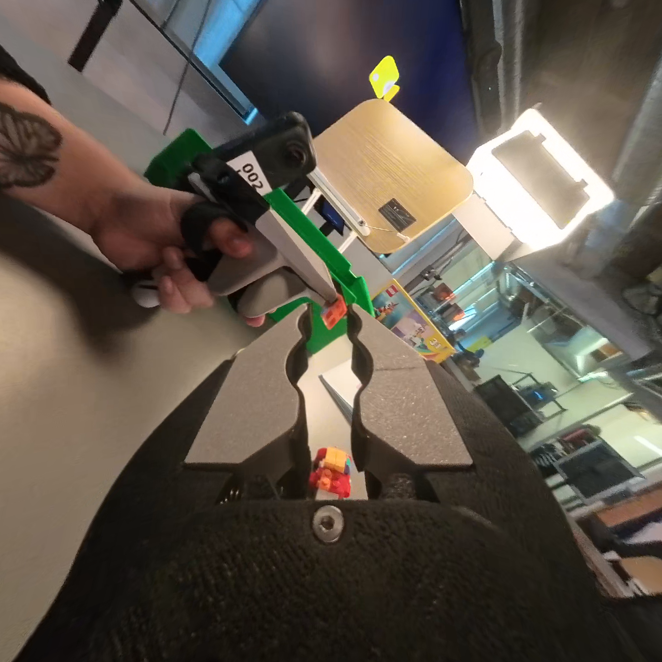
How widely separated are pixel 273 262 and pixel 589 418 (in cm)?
649.0

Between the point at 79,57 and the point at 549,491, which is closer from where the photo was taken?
the point at 549,491

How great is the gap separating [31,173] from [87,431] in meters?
0.165

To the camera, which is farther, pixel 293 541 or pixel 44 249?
pixel 44 249

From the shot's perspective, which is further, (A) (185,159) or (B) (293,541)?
(A) (185,159)

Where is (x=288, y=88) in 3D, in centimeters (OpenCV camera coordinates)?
(-18.9, -107.2, 123.0)

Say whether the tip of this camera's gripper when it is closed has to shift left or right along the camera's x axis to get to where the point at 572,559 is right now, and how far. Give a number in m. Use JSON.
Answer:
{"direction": "right", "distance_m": 0.043}

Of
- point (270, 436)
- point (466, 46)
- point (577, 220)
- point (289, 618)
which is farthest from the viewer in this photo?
point (466, 46)

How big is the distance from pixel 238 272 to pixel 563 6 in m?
3.731

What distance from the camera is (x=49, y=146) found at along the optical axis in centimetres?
17.2

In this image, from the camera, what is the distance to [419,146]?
565 millimetres

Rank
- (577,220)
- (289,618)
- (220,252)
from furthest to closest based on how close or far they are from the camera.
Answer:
(577,220) → (220,252) → (289,618)

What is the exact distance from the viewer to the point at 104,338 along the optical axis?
6.96 inches

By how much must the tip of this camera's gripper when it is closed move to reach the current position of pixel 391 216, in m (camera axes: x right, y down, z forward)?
(0.118, -0.211, 0.388)

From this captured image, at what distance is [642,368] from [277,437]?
6.091 meters

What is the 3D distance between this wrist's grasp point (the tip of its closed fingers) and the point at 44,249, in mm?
198

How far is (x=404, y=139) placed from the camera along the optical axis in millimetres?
576

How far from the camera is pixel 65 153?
0.578 feet

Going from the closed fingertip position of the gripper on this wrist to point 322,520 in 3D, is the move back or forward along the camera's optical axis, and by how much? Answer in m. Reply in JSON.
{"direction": "back", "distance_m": 0.101}

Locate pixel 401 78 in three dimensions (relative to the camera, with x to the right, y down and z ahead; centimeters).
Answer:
(35.4, -126.5, 139.3)

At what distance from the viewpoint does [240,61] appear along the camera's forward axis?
1100 millimetres

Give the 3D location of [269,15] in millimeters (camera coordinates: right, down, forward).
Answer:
(-231, -1176, 1035)

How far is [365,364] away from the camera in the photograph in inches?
3.84

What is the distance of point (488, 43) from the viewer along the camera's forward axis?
134.2cm

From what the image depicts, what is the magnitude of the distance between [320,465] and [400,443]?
7.05 inches

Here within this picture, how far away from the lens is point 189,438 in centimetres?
7.0

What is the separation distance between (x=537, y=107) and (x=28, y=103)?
641mm
